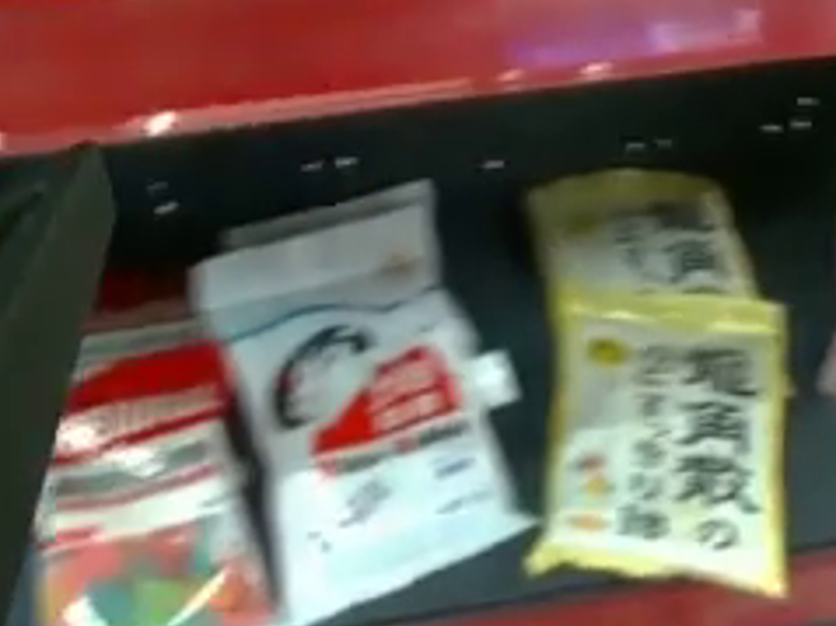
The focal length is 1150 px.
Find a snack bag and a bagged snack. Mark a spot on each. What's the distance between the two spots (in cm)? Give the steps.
Snack bag: pixel (666, 470), depth: about 62.6 cm
Bagged snack: pixel (330, 313), depth: about 66.5 cm
Offset in the image plane: about 20.6 cm
Depth offset = 66.5 - 62.6 = 3.9 cm
Straight-line distance = sqrt(offset in the image plane^2 + depth offset^2) = sqrt(20.6^2 + 3.9^2) = 21.0 cm
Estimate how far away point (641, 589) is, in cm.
60.7
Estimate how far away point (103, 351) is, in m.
0.673
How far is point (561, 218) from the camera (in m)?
0.768
